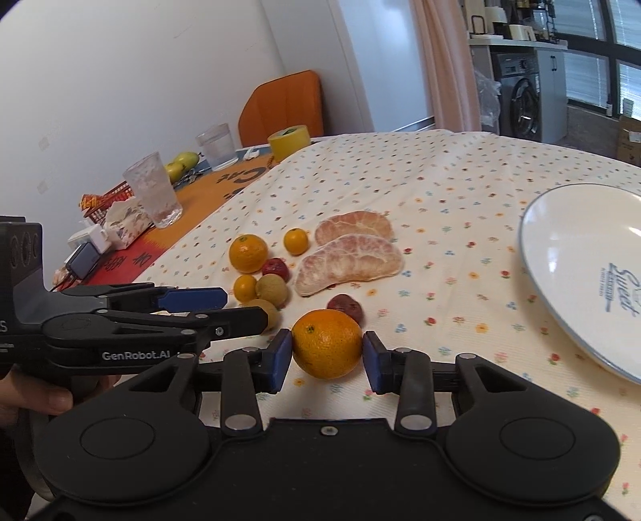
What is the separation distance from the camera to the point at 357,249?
24.4 cm

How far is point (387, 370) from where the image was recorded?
97 millimetres

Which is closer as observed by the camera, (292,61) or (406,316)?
(406,316)

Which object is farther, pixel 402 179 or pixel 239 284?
pixel 402 179

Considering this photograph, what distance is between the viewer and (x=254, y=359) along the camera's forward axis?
0.326 ft

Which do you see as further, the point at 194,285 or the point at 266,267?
the point at 194,285

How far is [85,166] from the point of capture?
857mm

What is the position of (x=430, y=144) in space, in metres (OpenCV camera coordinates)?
(0.159, -0.190, 0.426)

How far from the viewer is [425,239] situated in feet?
0.84

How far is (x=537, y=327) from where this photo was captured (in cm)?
15.5

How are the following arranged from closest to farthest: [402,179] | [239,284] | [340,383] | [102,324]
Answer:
[102,324] < [340,383] < [239,284] < [402,179]

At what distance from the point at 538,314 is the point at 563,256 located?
6.0cm

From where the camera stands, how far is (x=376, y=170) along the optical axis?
39.3 centimetres

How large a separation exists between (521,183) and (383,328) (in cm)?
24.5

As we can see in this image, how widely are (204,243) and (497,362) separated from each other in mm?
346

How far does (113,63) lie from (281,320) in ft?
4.30

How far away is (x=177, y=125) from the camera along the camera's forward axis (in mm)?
1052

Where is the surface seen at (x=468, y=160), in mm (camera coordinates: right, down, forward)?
(187, -141, 356)

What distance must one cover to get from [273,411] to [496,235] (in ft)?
0.72

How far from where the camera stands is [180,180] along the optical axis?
69.5 cm

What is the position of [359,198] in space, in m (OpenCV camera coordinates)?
(0.034, -0.077, 0.341)

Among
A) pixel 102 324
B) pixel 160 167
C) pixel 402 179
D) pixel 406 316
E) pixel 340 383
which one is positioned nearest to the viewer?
pixel 102 324

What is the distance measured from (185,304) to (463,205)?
27.0 cm
